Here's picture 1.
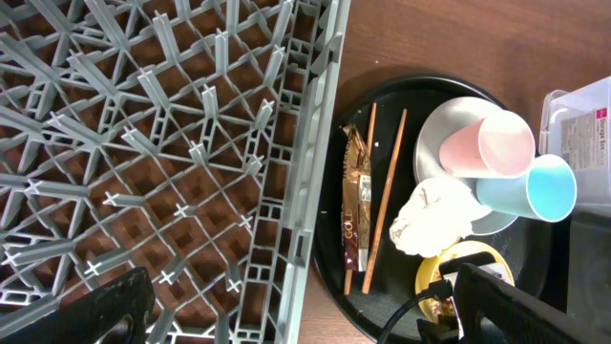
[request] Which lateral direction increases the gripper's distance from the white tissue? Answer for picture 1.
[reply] left
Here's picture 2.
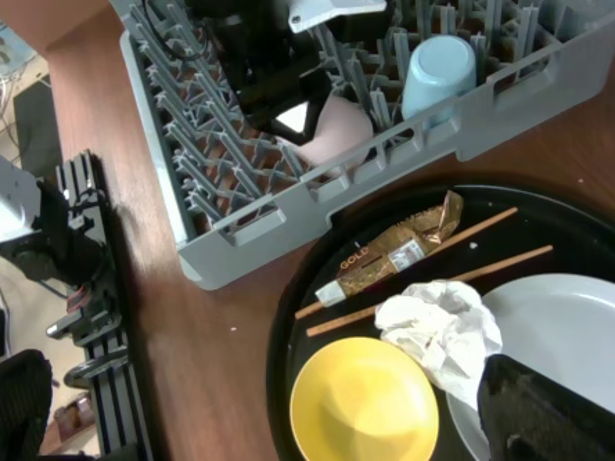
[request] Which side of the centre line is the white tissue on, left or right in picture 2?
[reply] right
